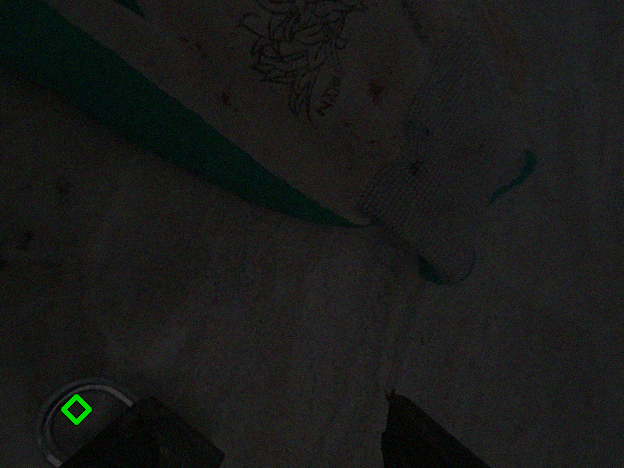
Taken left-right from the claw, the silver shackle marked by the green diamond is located 0.053 meters left.
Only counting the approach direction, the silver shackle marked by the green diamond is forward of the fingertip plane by 0.018 meters.
